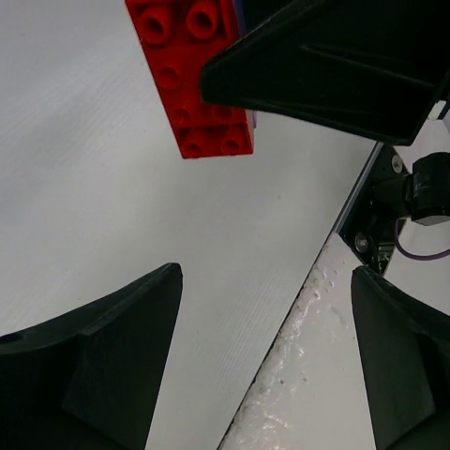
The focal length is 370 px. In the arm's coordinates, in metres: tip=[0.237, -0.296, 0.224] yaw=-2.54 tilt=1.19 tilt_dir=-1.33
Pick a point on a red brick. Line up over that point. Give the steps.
Red brick: at (184, 86)
Going straight down, the gripper lands at: (106, 281)
Error right in the picture ~ -0.041 m, ignoring height (the point only appears right of the landing spot because of the viewpoint)
Error up in the picture ~ 0.064 m
Picture right, in the arm's axes = (cos(yaw), sin(yaw)) = (cos(-2.54), sin(-2.54)) = (-0.824, -0.566)
Picture up, in the arm's axes = (-sin(yaw), cos(yaw)) = (0.566, -0.824)
Move = error right * picture right + error up * picture up = -0.041 * (-0.824, -0.566) + 0.064 * (0.566, -0.824) = (0.070, -0.030) m
Goal = tip + move = (0.237, -0.296) + (0.070, -0.030) = (0.307, -0.326) m
Distance to move = sqrt(0.070**2 + (-0.030)**2) = 0.076 m
Lined up to begin with (within 0.02 m)? 0.076 >= 0.02, so no
